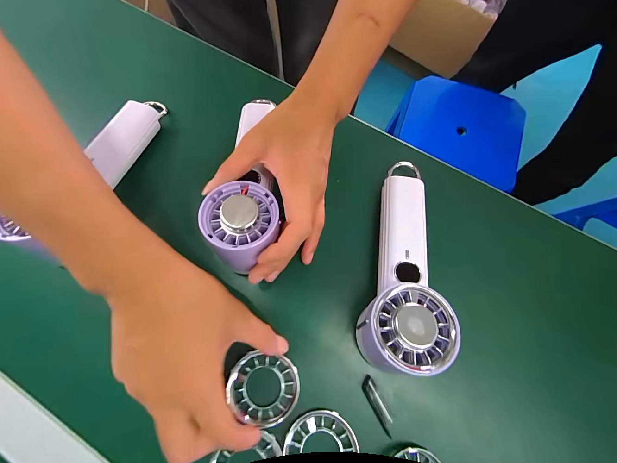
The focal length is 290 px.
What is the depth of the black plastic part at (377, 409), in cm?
24.2
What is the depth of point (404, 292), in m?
0.23
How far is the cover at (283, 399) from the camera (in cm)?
24.5
